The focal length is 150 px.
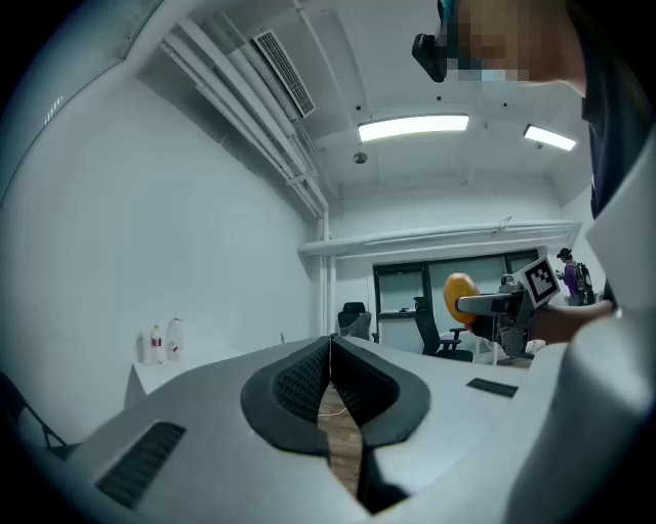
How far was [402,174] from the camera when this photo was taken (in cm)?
245.3

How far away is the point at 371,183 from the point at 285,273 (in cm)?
225.7

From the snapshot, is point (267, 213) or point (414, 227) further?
point (414, 227)

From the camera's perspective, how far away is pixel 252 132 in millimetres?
1175

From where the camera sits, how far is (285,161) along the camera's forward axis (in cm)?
165.8

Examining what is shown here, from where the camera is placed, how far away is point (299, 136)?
163.6 centimetres

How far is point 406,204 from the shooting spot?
2.412m

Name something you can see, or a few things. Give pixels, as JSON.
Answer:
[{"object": "potato", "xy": [458, 294]}]

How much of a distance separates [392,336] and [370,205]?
229.7 centimetres

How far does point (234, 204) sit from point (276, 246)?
2.479ft

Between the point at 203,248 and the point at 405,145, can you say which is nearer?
the point at 203,248

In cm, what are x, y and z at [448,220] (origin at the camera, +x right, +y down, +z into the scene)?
(195.0, -65.5, 212.6)

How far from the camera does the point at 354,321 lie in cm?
219.9

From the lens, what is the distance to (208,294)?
103.9 centimetres

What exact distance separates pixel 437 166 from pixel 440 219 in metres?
0.985

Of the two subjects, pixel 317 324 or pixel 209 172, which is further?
pixel 317 324

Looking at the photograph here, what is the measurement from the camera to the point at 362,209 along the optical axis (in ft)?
8.597

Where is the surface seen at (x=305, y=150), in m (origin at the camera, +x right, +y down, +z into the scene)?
(-0.324, -1.518, 1.862)
